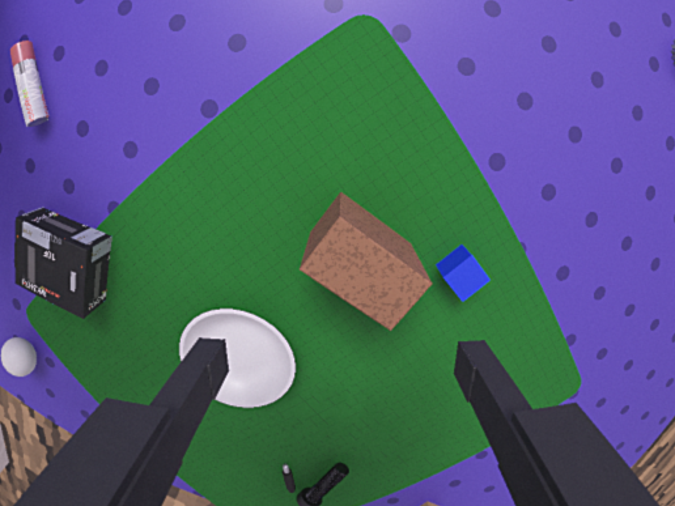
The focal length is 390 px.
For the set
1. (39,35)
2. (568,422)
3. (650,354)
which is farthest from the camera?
(650,354)

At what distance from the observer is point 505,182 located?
0.258 m

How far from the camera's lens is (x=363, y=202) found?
0.264 metres

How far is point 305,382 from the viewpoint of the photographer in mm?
314

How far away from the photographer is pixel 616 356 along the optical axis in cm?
30.8

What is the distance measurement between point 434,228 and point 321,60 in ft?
0.454

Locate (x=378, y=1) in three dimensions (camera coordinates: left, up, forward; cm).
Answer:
(-2.7, 16.5, 22.0)

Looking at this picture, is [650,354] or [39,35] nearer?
[39,35]

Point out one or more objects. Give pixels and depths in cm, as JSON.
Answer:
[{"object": "battery", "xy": [29, 84], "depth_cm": 21.8}, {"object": "box", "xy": [364, 263], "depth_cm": 20.1}, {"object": "plug", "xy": [288, 479], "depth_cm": 34.4}, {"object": "block", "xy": [462, 272], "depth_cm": 25.4}, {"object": "bowl", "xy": [247, 356], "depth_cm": 30.2}, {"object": "bolt", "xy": [318, 490], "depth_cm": 33.8}]

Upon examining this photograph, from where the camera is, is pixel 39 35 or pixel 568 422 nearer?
pixel 568 422

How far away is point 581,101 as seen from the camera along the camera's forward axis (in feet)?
0.776

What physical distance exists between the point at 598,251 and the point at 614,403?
19.2 centimetres

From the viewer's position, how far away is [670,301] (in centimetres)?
29.0

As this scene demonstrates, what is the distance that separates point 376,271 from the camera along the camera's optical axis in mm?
202

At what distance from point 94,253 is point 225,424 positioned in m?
0.194

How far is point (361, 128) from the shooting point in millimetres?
248

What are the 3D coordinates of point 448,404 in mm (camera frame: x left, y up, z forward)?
(-97, -135, 321)

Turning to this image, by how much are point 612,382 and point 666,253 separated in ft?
0.464
